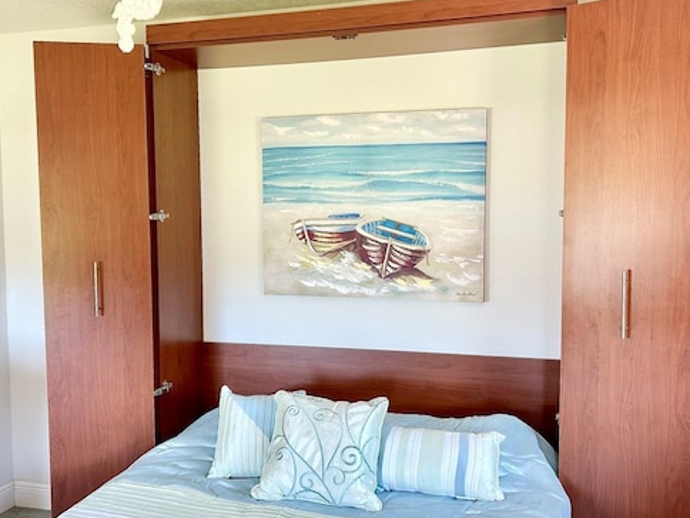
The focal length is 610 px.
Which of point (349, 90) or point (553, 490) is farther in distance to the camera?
point (349, 90)

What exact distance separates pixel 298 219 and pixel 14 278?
1639mm

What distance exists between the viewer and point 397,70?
273 cm

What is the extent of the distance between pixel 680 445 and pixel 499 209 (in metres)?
1.13

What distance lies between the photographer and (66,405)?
2.65 m

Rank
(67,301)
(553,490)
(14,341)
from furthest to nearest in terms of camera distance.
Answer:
(14,341) > (67,301) > (553,490)

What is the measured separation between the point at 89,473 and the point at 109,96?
5.25 ft

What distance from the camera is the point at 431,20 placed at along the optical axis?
229 centimetres

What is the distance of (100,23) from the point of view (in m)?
3.04

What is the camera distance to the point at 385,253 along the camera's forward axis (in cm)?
276

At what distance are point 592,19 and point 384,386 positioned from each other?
5.54 feet

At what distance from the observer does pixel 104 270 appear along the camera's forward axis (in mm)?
2588

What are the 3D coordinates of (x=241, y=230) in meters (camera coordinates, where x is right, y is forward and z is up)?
(-0.50, 2.98, 0.14)

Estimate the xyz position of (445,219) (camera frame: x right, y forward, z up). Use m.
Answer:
(0.44, 2.68, 0.17)

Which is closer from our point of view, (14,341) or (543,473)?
(543,473)

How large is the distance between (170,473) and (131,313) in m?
0.70

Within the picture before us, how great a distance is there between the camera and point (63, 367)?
2.65 meters

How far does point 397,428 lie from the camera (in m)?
2.21

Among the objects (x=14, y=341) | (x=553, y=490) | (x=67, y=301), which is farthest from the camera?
(x=14, y=341)

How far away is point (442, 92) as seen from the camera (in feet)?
8.81

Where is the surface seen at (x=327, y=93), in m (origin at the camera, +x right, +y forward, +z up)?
(-0.08, 2.82, 0.76)

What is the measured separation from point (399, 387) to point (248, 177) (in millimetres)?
1213
